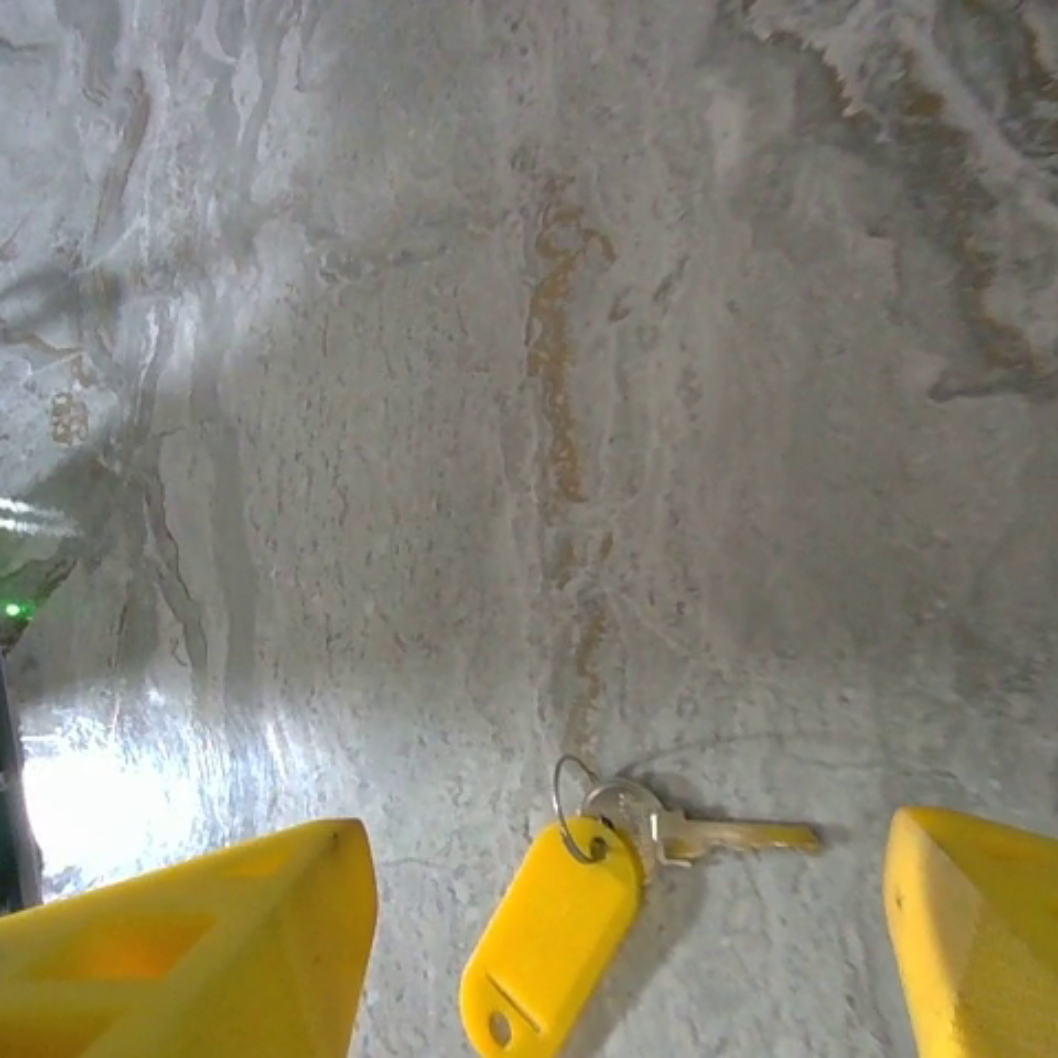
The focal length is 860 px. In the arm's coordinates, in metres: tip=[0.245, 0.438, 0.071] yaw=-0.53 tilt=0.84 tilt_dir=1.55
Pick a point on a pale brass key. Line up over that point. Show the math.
Pale brass key: at (739, 838)
Going straight down, the gripper lands at: (778, 824)
Error right in the picture ~ -0.007 m
Error up in the picture ~ -0.002 m
Picture right, in the arm's axes = (cos(yaw), sin(yaw)) = (cos(-0.53), sin(-0.53)) = (0.863, -0.506)
Picture up, in the arm's axes = (-sin(yaw), cos(yaw)) = (0.506, 0.863)
Move = error right * picture right + error up * picture up = -0.007 * (0.863, -0.506) + (-0.002) * (0.506, 0.863) = (-0.007, 0.002) m
Goal = tip + move = (0.245, 0.438) + (-0.007, 0.002) = (0.238, 0.440) m
Length of the move = sqrt((-0.007)**2 + 0.002**2) = 0.007 m
Lined up to begin with (within 0.02 m)? 0.007 < 0.02, so yes
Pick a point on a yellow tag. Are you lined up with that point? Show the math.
Yellow tag: at (554, 937)
Going straight down, the gripper lands at: (778, 824)
Error right in the picture ~ -0.040 m
Error up in the picture ~ -0.019 m
Picture right, in the arm's axes = (cos(yaw), sin(yaw)) = (cos(-0.53), sin(-0.53)) = (0.863, -0.506)
Picture up, in the arm's axes = (-sin(yaw), cos(yaw)) = (0.506, 0.863)
Move = error right * picture right + error up * picture up = -0.040 * (0.863, -0.506) + (-0.019) * (0.506, 0.863) = (-0.044, 0.004) m
Goal = tip + move = (0.245, 0.438) + (-0.044, 0.004) = (0.201, 0.442) m
Length of the move = sqrt((-0.044)**2 + 0.004**2) = 0.044 m
Lined up (within 0.02 m)? 0.044 >= 0.02, so no
